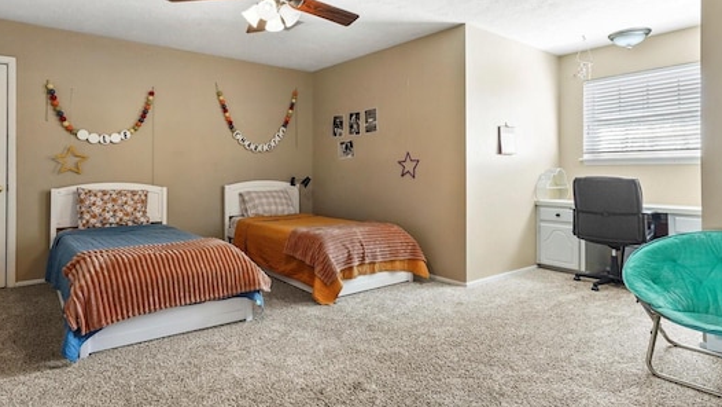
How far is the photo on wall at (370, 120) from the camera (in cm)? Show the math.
Edge pixels: (370, 108), (370, 132)
Real span: about 28.0 cm
Apparent span = 132 - 108 = 24 px
Focal length: about 440 px
Distance from the camera = focal length * real span / apparent span = 440 * 28.0 / 24 = 513.3 cm
